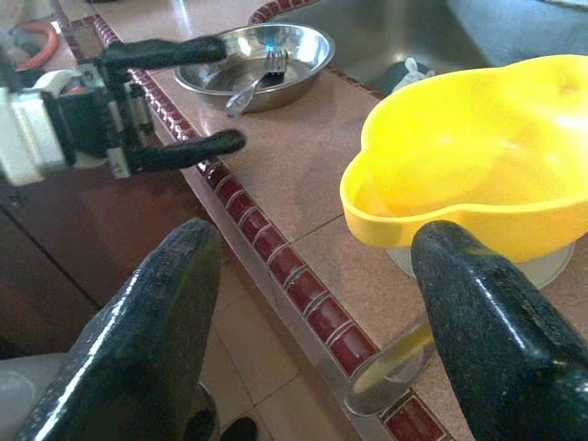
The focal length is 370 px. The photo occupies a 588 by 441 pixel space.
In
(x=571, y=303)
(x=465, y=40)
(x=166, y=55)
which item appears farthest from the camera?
(x=465, y=40)

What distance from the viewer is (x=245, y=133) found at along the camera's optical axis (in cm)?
30.2

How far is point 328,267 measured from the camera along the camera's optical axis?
0.20m

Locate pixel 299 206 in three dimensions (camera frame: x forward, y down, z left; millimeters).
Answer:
(237, -6, -3)

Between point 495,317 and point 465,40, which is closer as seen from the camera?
point 495,317

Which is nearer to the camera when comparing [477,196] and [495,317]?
[495,317]

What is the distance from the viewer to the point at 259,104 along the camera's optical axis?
31.5 cm

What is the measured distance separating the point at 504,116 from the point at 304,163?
12.7 cm

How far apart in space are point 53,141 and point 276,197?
137 millimetres

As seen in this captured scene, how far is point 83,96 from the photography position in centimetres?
22.3

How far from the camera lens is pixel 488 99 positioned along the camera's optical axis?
199mm

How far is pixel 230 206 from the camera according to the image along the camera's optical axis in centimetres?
24.9

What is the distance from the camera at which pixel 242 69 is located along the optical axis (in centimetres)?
37.9

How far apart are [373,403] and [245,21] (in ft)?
1.57

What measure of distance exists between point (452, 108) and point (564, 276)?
0.338ft

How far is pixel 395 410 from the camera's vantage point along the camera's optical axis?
0.497ft

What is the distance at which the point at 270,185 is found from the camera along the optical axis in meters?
0.25

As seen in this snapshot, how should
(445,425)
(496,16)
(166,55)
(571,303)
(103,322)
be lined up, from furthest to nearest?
(496,16), (166,55), (571,303), (445,425), (103,322)

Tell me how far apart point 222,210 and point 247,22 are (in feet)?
1.09

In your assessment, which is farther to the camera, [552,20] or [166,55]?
[552,20]

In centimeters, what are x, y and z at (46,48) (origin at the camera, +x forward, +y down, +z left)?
(74.9, -34.0, 50.6)

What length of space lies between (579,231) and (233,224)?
0.18 metres

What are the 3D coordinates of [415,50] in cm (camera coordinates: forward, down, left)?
(63.0, -28.1, -20.7)
